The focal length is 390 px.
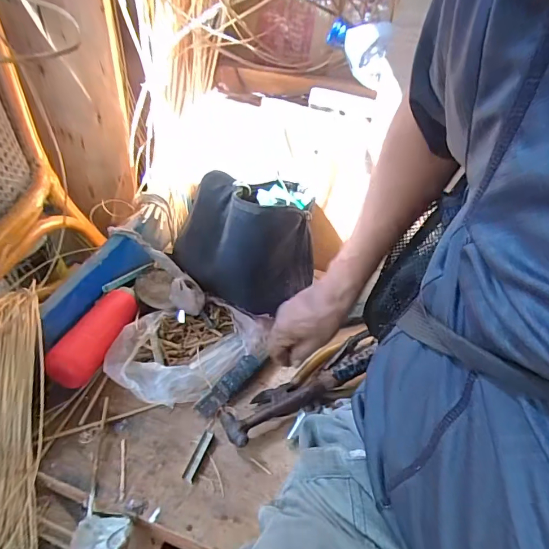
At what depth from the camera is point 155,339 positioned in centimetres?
50.8

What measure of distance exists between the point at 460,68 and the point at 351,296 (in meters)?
0.257

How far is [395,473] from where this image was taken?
24.8 centimetres

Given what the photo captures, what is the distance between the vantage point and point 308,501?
0.966 feet

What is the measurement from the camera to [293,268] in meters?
0.552

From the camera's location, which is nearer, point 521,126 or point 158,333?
point 521,126

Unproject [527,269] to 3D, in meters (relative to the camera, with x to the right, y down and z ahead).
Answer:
(0.103, -0.002, 0.160)

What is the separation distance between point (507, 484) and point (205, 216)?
45.9 centimetres

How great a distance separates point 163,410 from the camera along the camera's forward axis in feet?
1.546

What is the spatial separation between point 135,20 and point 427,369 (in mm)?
645

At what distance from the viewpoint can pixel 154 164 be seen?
27.00 inches

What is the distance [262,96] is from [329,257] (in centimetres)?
26.9

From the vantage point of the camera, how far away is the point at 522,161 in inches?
6.45

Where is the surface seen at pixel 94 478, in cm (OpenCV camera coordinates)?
(-18.7, 21.1, 40.7)

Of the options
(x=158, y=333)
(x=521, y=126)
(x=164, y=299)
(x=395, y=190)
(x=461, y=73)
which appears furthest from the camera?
(x=164, y=299)

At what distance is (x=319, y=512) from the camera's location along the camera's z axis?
28.0 centimetres

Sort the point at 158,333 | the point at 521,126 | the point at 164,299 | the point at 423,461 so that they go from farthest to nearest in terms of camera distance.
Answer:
the point at 164,299
the point at 158,333
the point at 423,461
the point at 521,126

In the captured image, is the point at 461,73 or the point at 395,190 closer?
the point at 461,73

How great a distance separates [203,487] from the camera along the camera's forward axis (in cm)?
41.1

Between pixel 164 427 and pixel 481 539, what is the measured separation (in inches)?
13.91

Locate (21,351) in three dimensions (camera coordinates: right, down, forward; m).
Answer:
(-0.273, 0.083, 0.425)

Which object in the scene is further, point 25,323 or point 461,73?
point 25,323

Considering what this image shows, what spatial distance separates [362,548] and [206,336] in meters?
0.336
